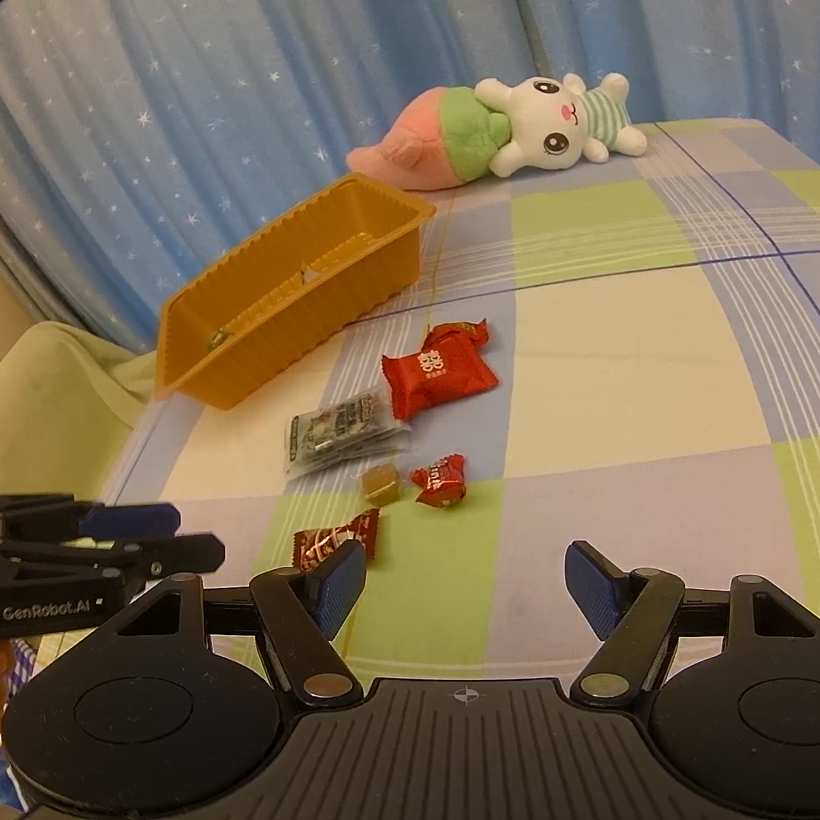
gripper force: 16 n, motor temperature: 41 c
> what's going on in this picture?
a black gripper is held over a patterned surface with some small packets, an open container and a stuffed animal, in front of a curtain.
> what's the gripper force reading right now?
16 n
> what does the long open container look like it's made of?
thin plastic
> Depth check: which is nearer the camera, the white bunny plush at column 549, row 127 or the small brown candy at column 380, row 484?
the small brown candy
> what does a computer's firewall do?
filters network traffic to block unwanted connections
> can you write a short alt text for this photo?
a robot gripper faces small wrapped snacks, a tray and a plush toy on a checked cloth.
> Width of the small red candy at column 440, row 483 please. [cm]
2.4 cm
